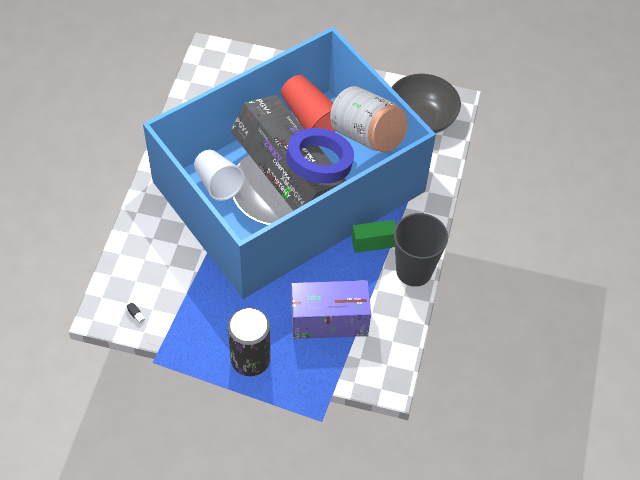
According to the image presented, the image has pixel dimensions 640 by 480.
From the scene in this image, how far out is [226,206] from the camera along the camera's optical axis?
2.008 m

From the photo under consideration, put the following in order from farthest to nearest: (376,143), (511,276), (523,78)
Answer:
(523,78), (511,276), (376,143)

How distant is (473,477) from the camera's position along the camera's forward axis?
8.480 ft

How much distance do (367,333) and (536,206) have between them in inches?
49.86

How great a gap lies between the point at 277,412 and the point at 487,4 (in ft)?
4.882

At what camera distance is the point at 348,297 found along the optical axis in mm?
1828

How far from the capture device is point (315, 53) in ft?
6.694

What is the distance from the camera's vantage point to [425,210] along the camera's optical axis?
2020 mm

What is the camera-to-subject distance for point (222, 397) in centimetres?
267.6

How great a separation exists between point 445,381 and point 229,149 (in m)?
0.947

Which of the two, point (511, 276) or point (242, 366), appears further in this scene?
point (511, 276)

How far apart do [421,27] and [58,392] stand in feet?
5.011

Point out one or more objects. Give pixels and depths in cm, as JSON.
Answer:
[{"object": "jar", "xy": [368, 119], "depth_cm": 187.4}, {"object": "cup", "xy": [419, 243], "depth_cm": 193.4}]

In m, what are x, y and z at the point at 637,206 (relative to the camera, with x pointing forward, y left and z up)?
(3.012, -0.859, 0.091)

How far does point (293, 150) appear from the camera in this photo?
74.20 inches

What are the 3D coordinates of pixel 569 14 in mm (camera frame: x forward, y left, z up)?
(3390, -760, 687)

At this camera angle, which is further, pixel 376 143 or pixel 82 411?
pixel 82 411

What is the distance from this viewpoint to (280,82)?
80.31 inches
